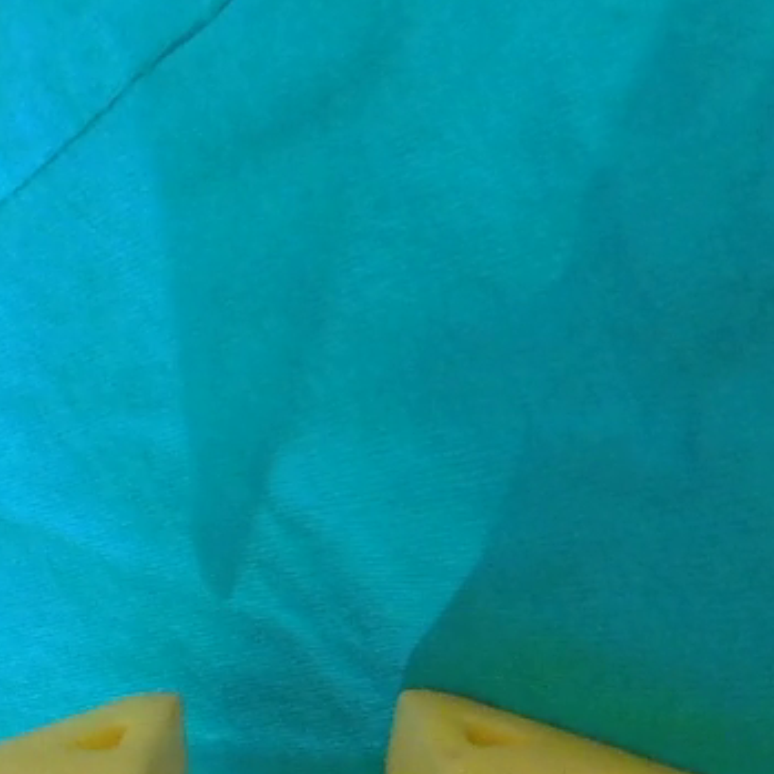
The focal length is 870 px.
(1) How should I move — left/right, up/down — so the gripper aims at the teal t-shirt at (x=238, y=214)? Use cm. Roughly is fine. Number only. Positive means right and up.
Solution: [-1, 5]
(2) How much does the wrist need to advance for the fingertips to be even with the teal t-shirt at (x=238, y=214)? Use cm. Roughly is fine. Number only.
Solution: 2
